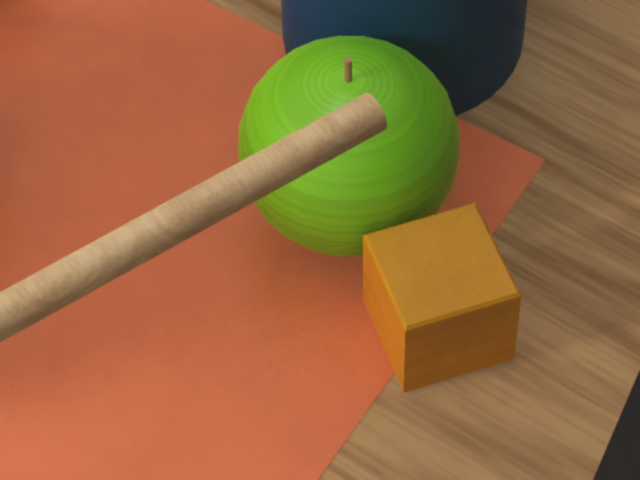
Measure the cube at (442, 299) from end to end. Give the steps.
True size ≈ 5.4 cm
Edges: (418, 219), (465, 373)
Size in pixels = √((465 − 418)² + (373 − 219)²) = 161 px
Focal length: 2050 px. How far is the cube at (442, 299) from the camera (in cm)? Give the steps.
Depth = focal length × true size / size in pixels = 2050 × 5.4 / 161 = 68.8 cm
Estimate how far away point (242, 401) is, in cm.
67.3
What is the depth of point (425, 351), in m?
0.66
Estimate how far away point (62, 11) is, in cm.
77.5
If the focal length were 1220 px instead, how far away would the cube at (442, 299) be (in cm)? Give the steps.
Depth = focal length × true size / size in pixels = 1220 × 5.4 / 161 = 40.9 cm
